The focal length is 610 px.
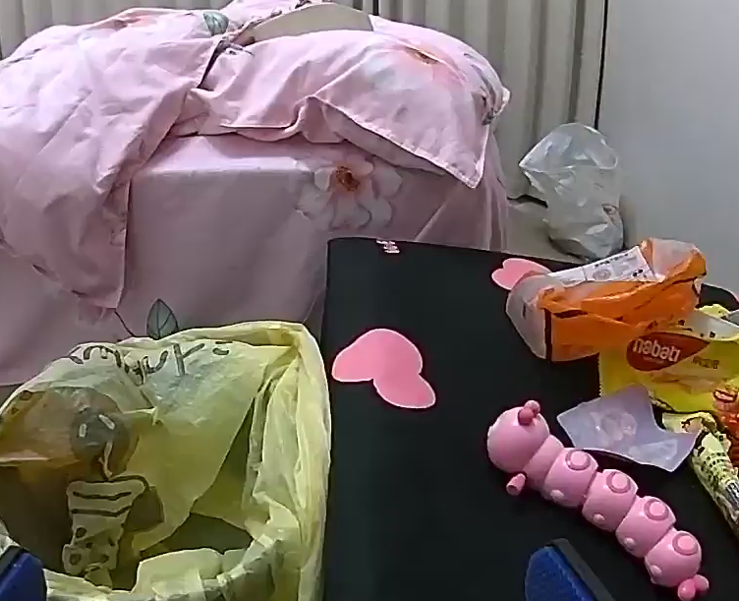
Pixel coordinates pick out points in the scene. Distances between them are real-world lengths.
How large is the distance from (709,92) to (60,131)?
152.6 centimetres

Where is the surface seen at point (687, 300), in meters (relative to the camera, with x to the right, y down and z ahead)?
(0.232, -0.008, 0.398)

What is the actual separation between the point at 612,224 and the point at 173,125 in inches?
64.10

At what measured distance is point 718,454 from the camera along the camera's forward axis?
0.315 meters

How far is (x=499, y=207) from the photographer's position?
68.9 centimetres

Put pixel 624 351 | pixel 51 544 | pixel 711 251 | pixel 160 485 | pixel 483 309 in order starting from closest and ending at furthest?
pixel 51 544 < pixel 160 485 < pixel 624 351 < pixel 483 309 < pixel 711 251

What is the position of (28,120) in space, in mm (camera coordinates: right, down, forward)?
(-343, -200, 537)

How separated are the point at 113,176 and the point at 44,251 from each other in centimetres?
10.6

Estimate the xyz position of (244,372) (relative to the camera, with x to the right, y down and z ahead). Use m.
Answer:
(-0.083, 0.047, 0.392)

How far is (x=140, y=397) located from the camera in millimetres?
379

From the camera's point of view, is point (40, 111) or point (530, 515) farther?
point (40, 111)

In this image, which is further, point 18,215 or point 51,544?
point 18,215

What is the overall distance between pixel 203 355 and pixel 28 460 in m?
0.138

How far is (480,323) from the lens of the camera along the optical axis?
461 mm

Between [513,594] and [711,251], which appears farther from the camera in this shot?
[711,251]

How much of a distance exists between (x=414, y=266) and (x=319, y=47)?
27.2 cm

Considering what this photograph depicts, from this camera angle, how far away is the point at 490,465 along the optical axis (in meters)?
0.320

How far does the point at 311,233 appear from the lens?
0.627m

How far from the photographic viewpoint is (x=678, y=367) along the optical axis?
39.9 centimetres

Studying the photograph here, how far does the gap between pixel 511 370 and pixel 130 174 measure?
0.436m

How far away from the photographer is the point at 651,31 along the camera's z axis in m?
1.695

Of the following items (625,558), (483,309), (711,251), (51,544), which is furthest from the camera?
(711,251)

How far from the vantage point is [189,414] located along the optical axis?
37.8 cm
